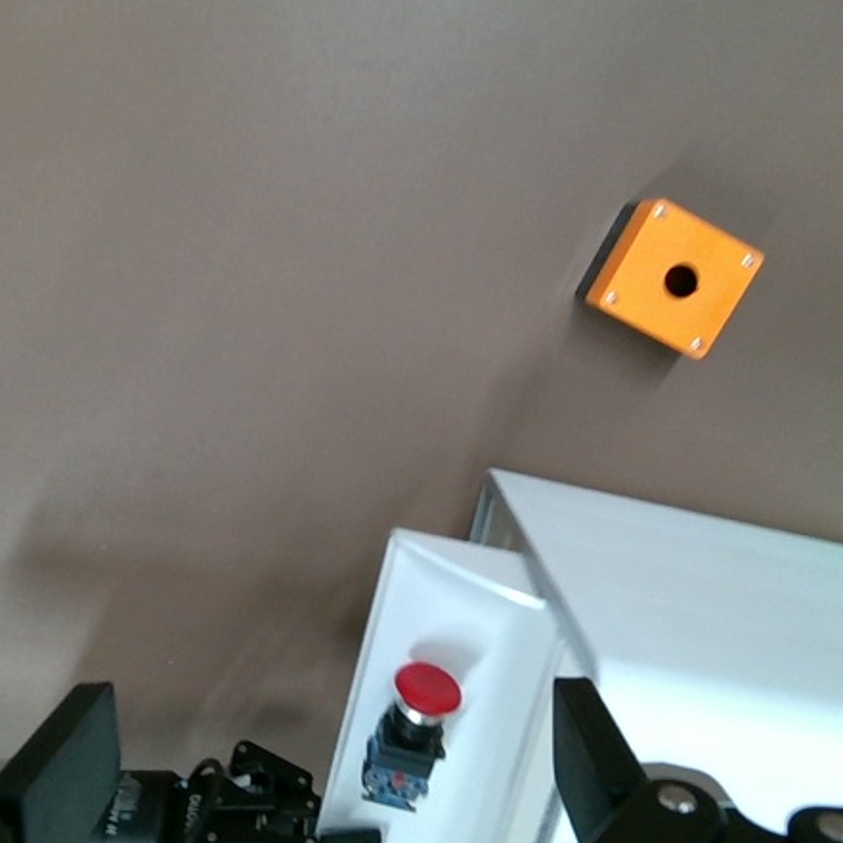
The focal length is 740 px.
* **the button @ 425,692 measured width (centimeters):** 3.6
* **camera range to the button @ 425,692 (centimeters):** 39.0
